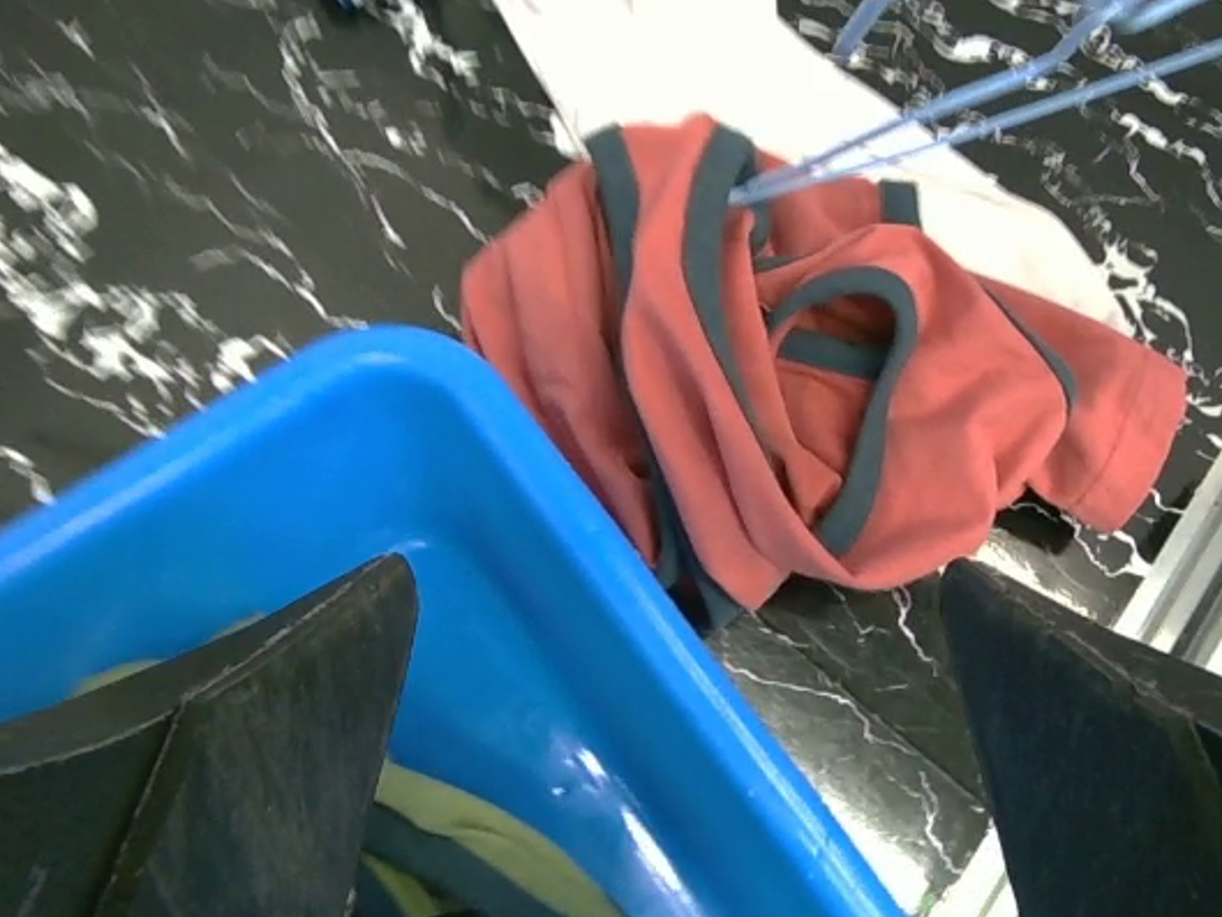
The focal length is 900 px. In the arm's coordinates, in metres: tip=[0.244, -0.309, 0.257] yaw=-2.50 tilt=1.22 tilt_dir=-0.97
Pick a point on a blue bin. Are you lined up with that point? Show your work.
Blue bin: pixel (567, 701)
Going straight down, the gripper lands at: (634, 683)
Gap right in the image ≈ -0.021 m
Gap up in the image ≈ 0.005 m
Image right, in the arm's axes = (cos(yaw), sin(yaw)) = (cos(-2.50), sin(-2.50)) = (-0.801, -0.598)
Image up, in the arm's axes = (-sin(yaw), cos(yaw)) = (0.598, -0.801)
Move = gap right × image right + gap up × image up = -0.021 × (-0.801, -0.598) + 0.005 × (0.598, -0.801) = (0.020, 0.009) m
Goal = tip + move = (0.244, -0.309) + (0.020, 0.009) = (0.264, -0.300) m
Length of the move = √(0.020² + 0.009²) = 0.022 m
Lined up (within 0.02 m)? 0.022 ≥ 0.02, so no
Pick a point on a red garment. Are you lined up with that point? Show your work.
Red garment: pixel (844, 400)
Going straight down, the gripper lands at: (634, 683)
Gap right in the image ≈ 0.083 m
Gap up in the image ≈ 0.120 m
Image right, in the arm's axes = (cos(yaw), sin(yaw)) = (cos(-2.50), sin(-2.50)) = (-0.801, -0.598)
Image up, in the arm's axes = (-sin(yaw), cos(yaw)) = (0.598, -0.801)
Move = gap right × image right + gap up × image up = 0.083 × (-0.801, -0.598) + 0.120 × (0.598, -0.801) = (0.005, -0.146) m
Goal = tip + move = (0.244, -0.309) + (0.005, -0.146) = (0.249, -0.455) m
Length of the move = √(0.005² + (-0.146)²) = 0.146 m
Lined up (within 0.02 m)? 0.146 ≥ 0.02, so no
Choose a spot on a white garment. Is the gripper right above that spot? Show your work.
White garment: pixel (638, 8)
Going straight down, the gripper lands at: (634, 683)
Gap right in the image ≈ -0.006 m
Gap up in the image ≈ 0.330 m
Image right, in the arm's axes = (cos(yaw), sin(yaw)) = (cos(-2.50), sin(-2.50)) = (-0.801, -0.598)
Image up, in the arm's axes = (-sin(yaw), cos(yaw)) = (0.598, -0.801)
Move = gap right × image right + gap up × image up = -0.006 × (-0.801, -0.598) + 0.330 × (0.598, -0.801) = (0.202, -0.261) m
Goal = tip + move = (0.244, -0.309) + (0.202, -0.261) = (0.446, -0.570) m
Length of the move = √(0.202² + (-0.261)²) = 0.330 m
Lined up (within 0.02 m)? 0.330 ≥ 0.02, so no
